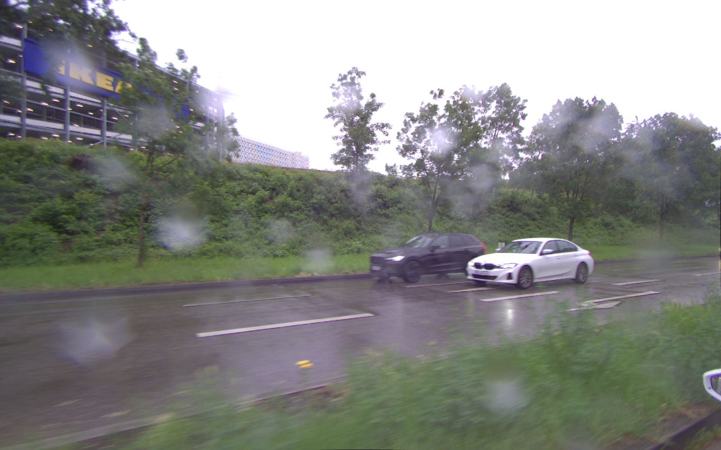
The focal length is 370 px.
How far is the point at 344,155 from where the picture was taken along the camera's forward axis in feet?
89.8

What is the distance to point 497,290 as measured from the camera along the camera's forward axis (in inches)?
437

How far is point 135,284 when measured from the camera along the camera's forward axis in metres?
10.3

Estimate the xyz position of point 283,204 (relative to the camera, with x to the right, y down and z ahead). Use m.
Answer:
(-5.09, -1.42, 23.67)

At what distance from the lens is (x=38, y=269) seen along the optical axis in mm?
12317

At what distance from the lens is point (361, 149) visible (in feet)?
87.4

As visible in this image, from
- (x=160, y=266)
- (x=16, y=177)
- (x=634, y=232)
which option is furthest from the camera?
(x=634, y=232)

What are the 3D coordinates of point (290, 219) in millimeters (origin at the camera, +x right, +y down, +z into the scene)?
(-4684, -504, 23860)

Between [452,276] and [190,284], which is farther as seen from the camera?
[452,276]

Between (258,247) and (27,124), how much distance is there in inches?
1989

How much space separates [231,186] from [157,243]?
7139mm

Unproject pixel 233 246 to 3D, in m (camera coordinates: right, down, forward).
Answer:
(-6.44, 0.90, 18.30)

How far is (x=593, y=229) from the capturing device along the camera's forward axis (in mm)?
37681

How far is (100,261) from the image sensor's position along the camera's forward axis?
14.7 meters

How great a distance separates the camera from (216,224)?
67.1 feet

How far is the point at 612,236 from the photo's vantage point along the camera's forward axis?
3614 cm

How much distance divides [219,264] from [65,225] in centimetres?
850

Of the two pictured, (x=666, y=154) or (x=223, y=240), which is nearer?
(x=223, y=240)

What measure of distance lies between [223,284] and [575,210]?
2429 centimetres

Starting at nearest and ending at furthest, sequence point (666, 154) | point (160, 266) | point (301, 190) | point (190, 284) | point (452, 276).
point (190, 284), point (452, 276), point (160, 266), point (301, 190), point (666, 154)

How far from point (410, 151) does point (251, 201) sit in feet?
33.2

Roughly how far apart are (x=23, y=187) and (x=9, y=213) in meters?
2.31

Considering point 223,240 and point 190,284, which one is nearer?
point 190,284
